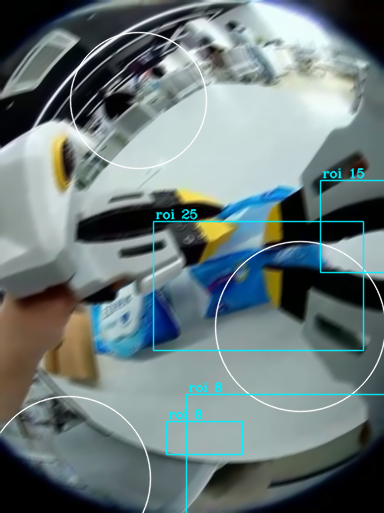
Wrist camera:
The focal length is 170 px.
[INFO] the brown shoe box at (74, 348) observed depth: 25.4 cm
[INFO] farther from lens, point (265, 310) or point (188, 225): point (265, 310)
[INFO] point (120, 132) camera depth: 146.0 cm
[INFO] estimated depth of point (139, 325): 18.9 cm
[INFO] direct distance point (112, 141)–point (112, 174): 257.3 cm
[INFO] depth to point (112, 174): 63.9 cm
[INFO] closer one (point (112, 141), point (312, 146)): point (312, 146)
